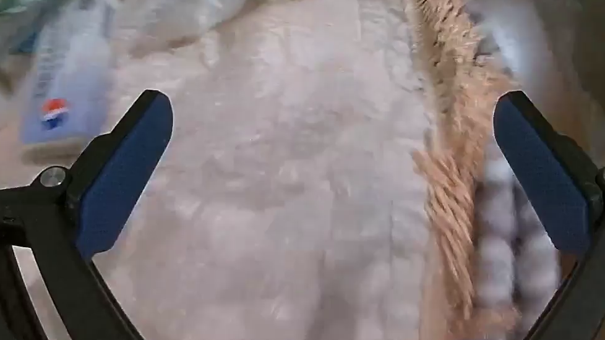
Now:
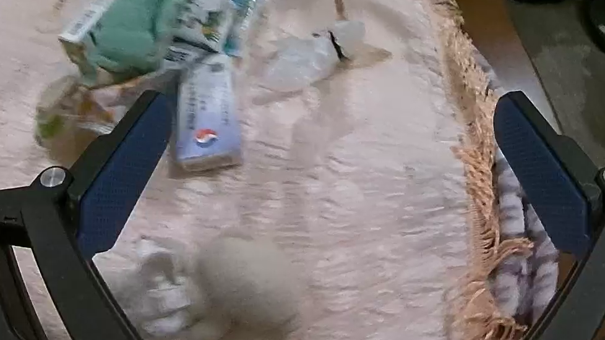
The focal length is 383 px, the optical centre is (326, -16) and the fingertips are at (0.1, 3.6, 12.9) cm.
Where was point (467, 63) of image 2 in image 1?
[448, 7]
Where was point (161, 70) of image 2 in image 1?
[15, 9]
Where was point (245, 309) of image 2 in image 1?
out of view
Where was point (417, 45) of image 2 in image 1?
out of view
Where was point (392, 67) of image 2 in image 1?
[333, 4]
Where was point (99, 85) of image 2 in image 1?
out of view
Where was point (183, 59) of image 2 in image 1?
out of view
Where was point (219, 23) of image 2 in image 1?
out of view
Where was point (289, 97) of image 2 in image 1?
[179, 48]
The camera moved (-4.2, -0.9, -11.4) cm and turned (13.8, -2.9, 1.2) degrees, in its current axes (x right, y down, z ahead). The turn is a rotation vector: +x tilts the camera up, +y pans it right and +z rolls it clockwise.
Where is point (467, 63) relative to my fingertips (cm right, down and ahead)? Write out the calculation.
Match in image 1: (448, 7)
Lens distortion: too large to triangulate
Depth ≈ 29.7 cm
Right of the camera ≈ 11.7 cm
Down from the camera ≈ 6.5 cm
Offset = (right, down, depth) - fingertips = (11.7, 6.5, 29.7) - (0.1, 3.6, 12.9) = (11.6, 2.9, 16.8) cm
Would closing now pinch that exact spot? no
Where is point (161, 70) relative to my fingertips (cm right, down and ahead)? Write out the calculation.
Match in image 1: (15, 9)
Lens distortion: too large to triangulate
Depth ≈ 28.1 cm
Right of the camera ≈ -13.2 cm
Down from the camera ≈ 6.8 cm
Offset = (right, down, depth) - fingertips = (-13.2, 6.8, 28.1) - (0.1, 3.6, 12.9) = (-13.3, 3.2, 15.2) cm
Would closing now pinch that exact spot? no
